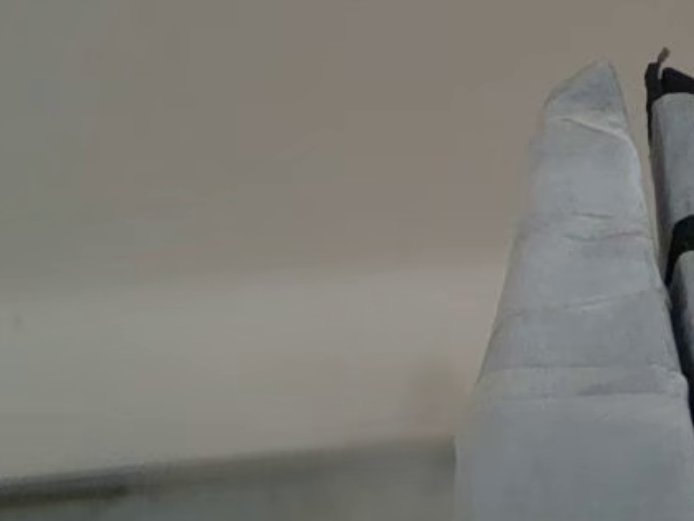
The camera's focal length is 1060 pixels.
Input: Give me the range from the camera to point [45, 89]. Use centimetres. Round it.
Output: 31 centimetres
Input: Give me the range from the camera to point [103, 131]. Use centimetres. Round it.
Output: 31 centimetres
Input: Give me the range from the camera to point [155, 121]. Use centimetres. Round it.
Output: 31 centimetres
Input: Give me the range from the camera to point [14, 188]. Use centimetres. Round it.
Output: 31 centimetres
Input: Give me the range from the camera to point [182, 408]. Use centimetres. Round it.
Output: 30 centimetres
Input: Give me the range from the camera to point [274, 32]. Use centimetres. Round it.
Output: 31 centimetres
